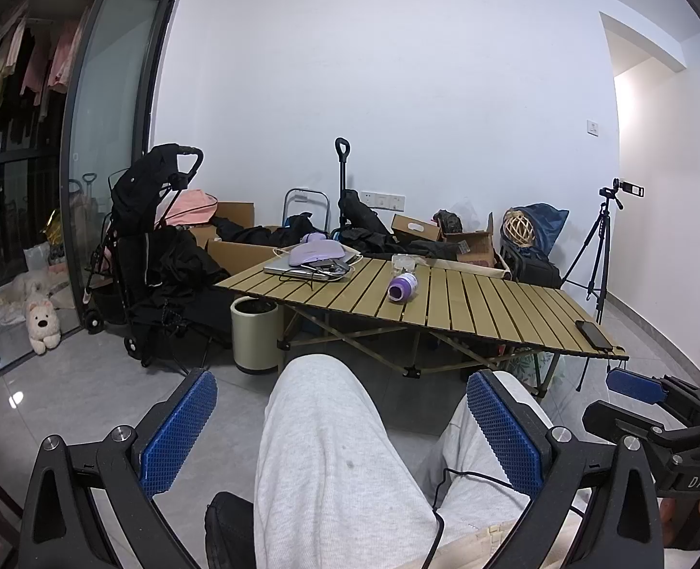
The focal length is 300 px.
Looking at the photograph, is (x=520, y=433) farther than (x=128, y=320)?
No

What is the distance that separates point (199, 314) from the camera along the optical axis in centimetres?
103.6

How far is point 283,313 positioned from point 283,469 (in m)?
0.764

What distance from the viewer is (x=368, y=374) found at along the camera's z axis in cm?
123.1

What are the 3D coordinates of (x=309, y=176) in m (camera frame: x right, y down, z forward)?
(-0.239, -0.648, 1.692)

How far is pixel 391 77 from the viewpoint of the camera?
4.621ft

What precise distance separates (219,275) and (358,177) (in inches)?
37.33

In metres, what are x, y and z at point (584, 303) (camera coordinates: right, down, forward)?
(1.397, 0.110, 1.358)

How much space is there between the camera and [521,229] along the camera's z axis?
1.327 metres

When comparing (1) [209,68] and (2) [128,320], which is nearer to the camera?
(2) [128,320]

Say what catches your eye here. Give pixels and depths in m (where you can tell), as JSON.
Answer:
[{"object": "lilac pouch", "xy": [316, 253], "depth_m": 0.931}, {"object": "black phone", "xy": [594, 334], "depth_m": 0.586}, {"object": "cream bin", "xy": [255, 334], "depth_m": 1.095}, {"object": "tripod", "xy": [599, 252]}, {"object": "purple-and-white bottle", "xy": [403, 287], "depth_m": 0.737}, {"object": "black stroller", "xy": [150, 248], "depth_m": 1.037}]

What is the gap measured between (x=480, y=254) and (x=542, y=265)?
298 millimetres

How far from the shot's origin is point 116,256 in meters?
0.968

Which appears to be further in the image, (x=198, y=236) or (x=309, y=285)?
(x=198, y=236)

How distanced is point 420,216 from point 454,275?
2.169 feet

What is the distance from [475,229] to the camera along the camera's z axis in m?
1.441

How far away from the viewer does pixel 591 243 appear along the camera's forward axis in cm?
133.3

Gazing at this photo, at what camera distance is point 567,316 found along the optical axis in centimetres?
74.2
